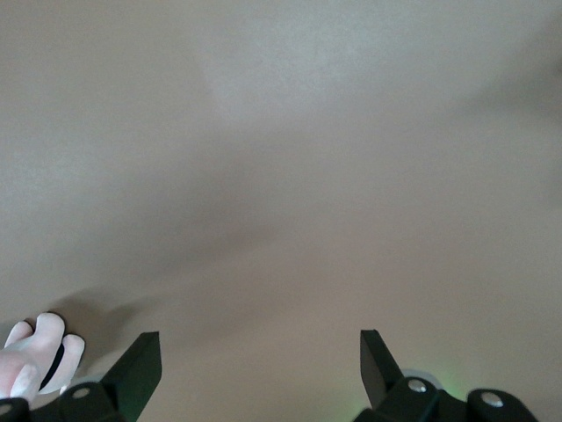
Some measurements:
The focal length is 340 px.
**Distance from camera to the spot at <333, 26>: does it exceed 20 cm? Reply YES or NO.**
YES.

**Distance from camera to the spot at <357, 93>: does it exceed 100 cm? Reply YES or NO.**
NO.

**Distance from camera to the spot at <329, 317>: does it exceed 30 cm? Reply YES or NO.**
YES.

**Distance from camera to the spot at <94, 348>: does it exceed 40 cm? Reply YES or NO.**
YES.

**Distance from camera to the spot at <44, 26>: does it exceed 110 cm? Reply YES or NO.**
NO.

**Distance from camera to the spot at <453, 385>: does it exceed 50 cm? Reply YES or NO.**
YES.

**Estimate the camera's range to the spot at <176, 215>.**
The spot at <176, 215> sits about 51.2 cm away.

**What is the distance between the spot at <453, 385> and the spot at <176, 215>, measured point to point?**
approx 60.2 cm

